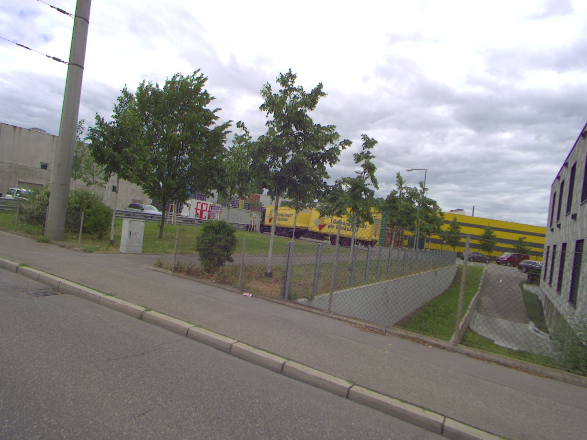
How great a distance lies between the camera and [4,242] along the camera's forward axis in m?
10.2

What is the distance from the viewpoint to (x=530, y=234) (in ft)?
228

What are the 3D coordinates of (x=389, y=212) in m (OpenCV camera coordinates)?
(5.35, -0.42, 20.53)

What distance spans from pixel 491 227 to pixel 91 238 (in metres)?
61.0

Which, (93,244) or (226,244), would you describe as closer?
(226,244)

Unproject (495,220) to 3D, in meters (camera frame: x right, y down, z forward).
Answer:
(36.81, 0.07, 67.37)

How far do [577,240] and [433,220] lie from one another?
1057 centimetres

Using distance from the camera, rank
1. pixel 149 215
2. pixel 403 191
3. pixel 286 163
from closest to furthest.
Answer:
pixel 286 163, pixel 403 191, pixel 149 215

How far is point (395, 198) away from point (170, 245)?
40.8 ft

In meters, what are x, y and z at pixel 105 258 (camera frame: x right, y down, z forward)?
(-5.06, 0.99, 9.56)

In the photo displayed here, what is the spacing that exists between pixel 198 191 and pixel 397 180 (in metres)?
11.1

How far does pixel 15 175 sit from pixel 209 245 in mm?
37456

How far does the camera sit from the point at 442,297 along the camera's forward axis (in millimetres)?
22695

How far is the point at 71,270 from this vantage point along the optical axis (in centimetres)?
746

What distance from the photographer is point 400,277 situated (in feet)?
50.6

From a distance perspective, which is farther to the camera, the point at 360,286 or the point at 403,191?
the point at 403,191

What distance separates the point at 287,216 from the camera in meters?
45.7

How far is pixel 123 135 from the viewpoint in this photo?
12.4 m

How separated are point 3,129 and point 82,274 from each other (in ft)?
124

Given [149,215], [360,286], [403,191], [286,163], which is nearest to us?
[286,163]

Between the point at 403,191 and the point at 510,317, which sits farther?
the point at 510,317

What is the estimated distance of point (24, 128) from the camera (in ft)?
120

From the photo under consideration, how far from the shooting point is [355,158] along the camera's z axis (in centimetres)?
1521
